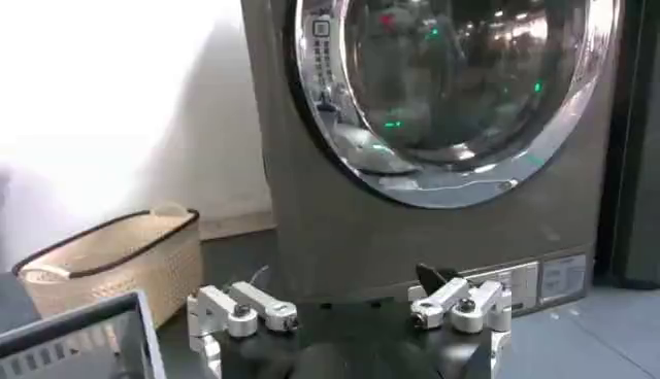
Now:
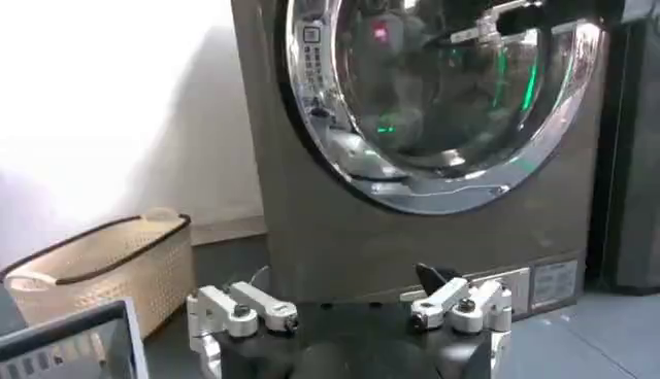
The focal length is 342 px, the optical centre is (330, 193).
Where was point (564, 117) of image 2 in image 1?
[574, 111]
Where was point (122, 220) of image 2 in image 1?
[132, 215]
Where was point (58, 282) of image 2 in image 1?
[71, 275]
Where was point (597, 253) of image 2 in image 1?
[606, 248]
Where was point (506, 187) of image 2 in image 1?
[515, 182]
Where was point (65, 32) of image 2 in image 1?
[74, 29]
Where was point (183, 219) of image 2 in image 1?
[191, 214]
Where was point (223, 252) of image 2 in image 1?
[231, 247]
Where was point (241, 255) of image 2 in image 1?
[249, 250]
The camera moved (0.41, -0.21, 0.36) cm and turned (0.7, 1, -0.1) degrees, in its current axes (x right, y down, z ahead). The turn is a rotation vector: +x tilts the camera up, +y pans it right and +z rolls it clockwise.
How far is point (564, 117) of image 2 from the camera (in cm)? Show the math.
In image 1: (574, 111)
Lens distortion: small
Corrected for the turn = (574, 111) rotated by (-0.7, -1, 0.1) degrees = (565, 117)
Parallax in x = 565 - 564 = 1 px, too small to triangulate
Estimated depth ~ 58.2 cm
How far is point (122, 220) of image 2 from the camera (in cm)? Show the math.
In image 1: (132, 215)
Lens distortion: small
Corrected for the turn = (132, 215) rotated by (-0.7, -1, 0.1) degrees = (124, 219)
Parallax in x = 124 - 122 = 2 px, too small to triangulate
Estimated depth ~ 101.7 cm
